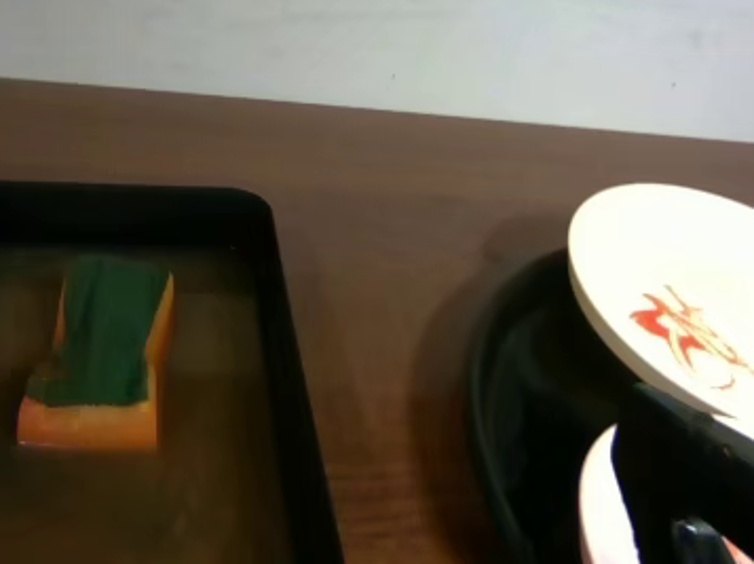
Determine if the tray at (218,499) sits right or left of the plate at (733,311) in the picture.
left
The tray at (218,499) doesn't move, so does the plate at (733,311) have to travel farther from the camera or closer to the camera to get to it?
closer
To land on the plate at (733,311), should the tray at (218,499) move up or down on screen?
up
